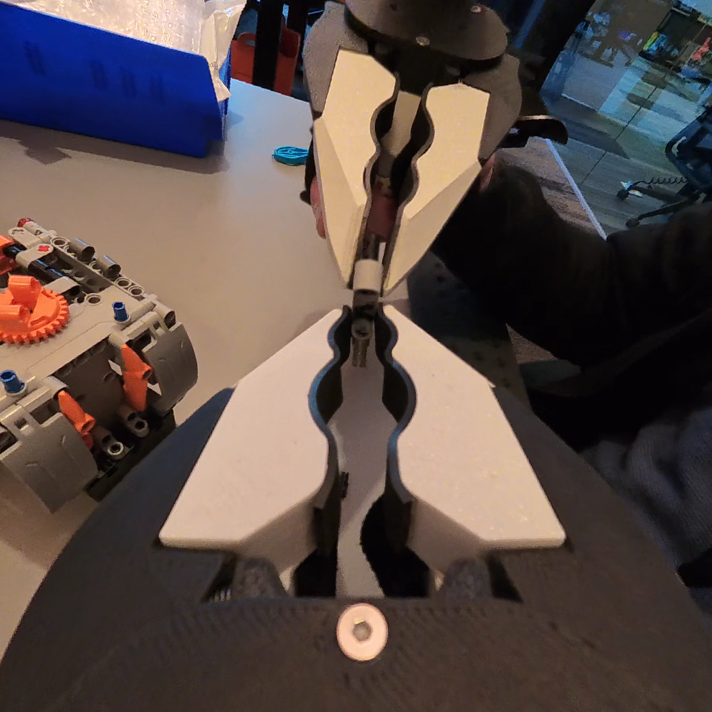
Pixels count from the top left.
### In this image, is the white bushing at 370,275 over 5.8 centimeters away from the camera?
Yes

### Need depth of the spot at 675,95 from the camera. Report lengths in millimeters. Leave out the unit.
3322

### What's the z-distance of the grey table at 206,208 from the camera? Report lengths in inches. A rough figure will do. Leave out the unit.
15

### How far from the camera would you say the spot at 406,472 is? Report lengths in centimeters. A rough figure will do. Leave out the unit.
7

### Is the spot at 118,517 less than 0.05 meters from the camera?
No

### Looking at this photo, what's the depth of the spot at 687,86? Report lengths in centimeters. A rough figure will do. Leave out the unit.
325

